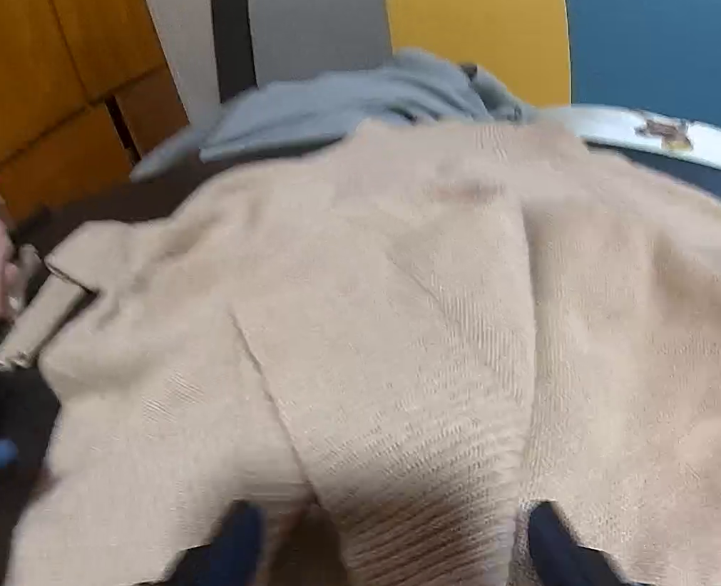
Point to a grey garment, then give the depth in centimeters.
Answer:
(364, 100), 75.5 centimeters

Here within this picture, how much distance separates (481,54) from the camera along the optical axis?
815 mm

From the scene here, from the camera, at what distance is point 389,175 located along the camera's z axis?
12.77 inches

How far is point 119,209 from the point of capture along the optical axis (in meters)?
0.510

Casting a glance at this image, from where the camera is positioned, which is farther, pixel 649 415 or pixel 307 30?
pixel 307 30

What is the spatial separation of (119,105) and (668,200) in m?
1.457

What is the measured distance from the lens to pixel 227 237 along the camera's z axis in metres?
0.291

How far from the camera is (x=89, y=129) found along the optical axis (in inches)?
42.80

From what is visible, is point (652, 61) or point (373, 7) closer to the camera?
point (652, 61)

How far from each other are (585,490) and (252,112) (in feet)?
3.110

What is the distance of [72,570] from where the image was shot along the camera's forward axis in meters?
0.131

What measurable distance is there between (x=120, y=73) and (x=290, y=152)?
45.61 inches

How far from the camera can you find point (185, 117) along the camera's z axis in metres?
1.468

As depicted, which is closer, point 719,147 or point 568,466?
point 568,466

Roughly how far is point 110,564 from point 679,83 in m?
1.092

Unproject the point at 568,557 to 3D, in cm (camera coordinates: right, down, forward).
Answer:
(4.4, 5.4, 7.1)

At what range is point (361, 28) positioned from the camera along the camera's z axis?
89.2cm

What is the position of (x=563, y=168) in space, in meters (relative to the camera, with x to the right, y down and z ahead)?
(0.148, -0.100, 0.297)

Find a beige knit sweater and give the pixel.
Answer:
[464, 314]
